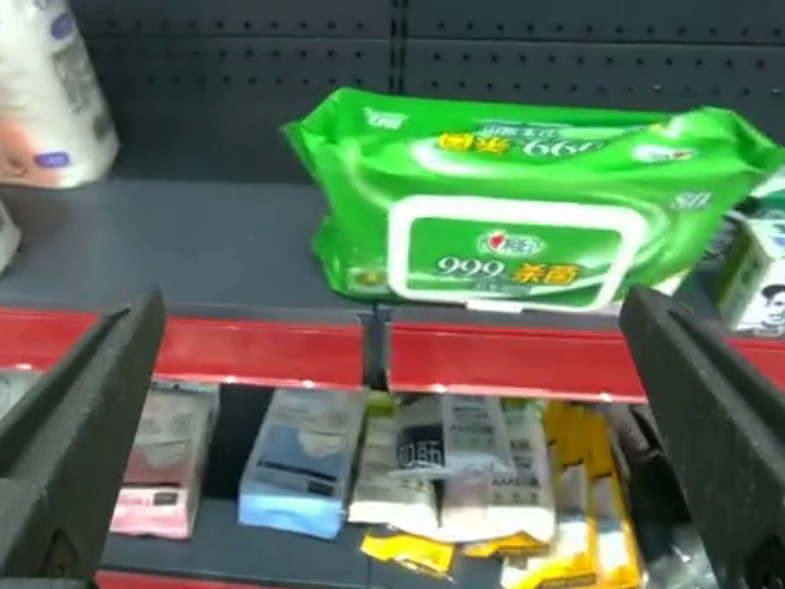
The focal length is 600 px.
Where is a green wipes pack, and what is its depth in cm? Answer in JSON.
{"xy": [513, 207], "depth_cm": 27.6}
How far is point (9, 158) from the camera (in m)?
0.432
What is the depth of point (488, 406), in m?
0.725
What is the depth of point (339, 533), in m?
0.714
